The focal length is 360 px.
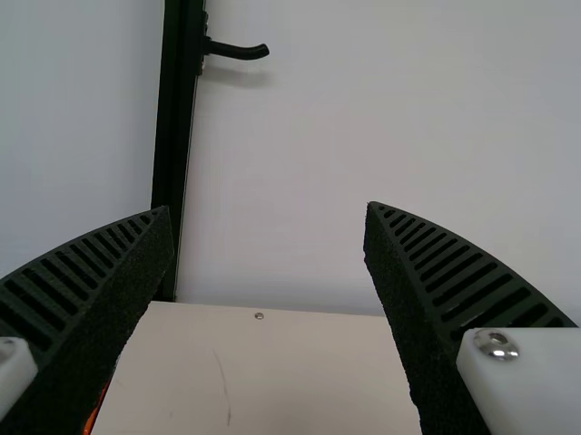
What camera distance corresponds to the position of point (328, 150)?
0.564m

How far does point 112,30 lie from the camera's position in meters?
0.478

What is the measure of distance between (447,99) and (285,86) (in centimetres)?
26.3

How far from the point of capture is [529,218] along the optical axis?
64.1 cm

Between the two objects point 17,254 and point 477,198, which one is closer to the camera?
point 17,254

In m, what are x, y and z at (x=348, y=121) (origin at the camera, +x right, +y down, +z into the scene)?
(0.090, -0.142, 0.556)

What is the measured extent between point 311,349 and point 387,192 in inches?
11.00

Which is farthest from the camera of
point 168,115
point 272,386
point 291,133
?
point 291,133

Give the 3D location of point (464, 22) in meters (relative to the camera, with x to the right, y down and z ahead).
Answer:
(0.268, -0.294, 0.542)

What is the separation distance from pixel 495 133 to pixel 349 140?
0.255m

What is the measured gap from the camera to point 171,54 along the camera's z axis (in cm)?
46.3

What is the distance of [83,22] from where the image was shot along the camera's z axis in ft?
1.545

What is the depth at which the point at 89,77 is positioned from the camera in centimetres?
48.9

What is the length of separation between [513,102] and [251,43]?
0.437 metres

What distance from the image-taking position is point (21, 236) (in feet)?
1.719

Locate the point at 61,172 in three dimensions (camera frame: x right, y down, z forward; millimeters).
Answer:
(-336, -58, 514)

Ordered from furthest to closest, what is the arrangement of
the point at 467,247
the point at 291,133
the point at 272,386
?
the point at 291,133
the point at 272,386
the point at 467,247

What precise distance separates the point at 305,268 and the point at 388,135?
0.854ft

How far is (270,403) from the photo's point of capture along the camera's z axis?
401 mm

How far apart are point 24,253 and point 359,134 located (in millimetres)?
548

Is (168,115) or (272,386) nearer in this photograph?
(272,386)

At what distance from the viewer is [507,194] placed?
2.043ft
